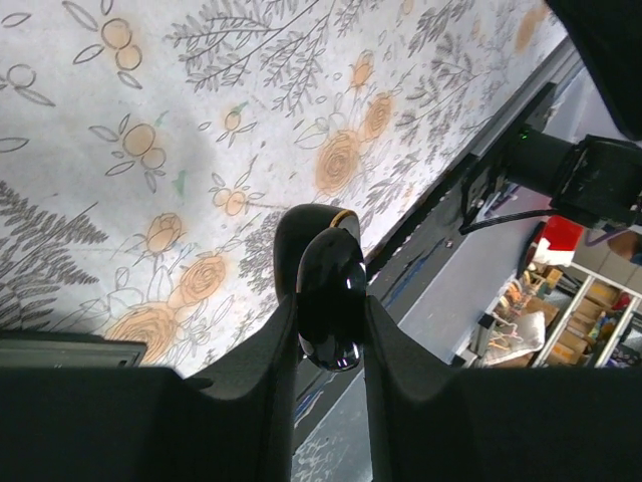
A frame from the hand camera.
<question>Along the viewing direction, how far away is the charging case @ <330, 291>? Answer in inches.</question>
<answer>5.2 inches</answer>
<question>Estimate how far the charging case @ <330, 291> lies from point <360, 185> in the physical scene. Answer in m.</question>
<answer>0.174 metres</answer>
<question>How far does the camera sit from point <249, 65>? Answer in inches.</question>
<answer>7.3 inches</answer>
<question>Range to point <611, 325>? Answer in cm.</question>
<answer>356.4 centimetres</answer>
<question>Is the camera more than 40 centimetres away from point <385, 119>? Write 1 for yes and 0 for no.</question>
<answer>0</answer>
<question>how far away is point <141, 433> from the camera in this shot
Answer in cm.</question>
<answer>3.4 centimetres</answer>
